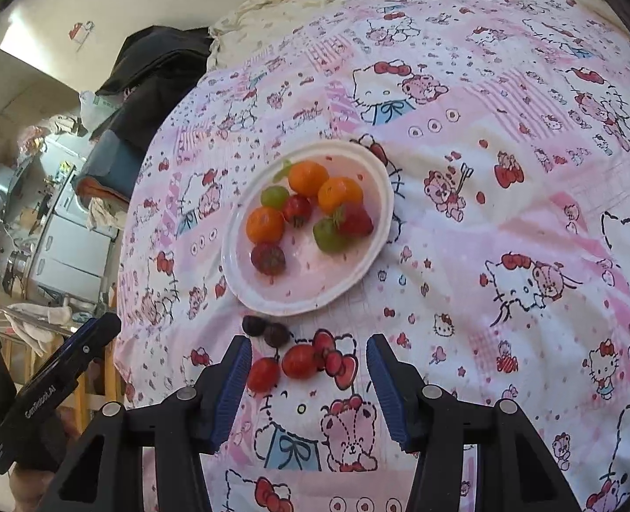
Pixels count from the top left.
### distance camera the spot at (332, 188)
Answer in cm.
24.6 cm or so.

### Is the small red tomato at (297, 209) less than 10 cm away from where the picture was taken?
No.

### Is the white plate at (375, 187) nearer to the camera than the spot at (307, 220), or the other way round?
The white plate at (375, 187) is closer.

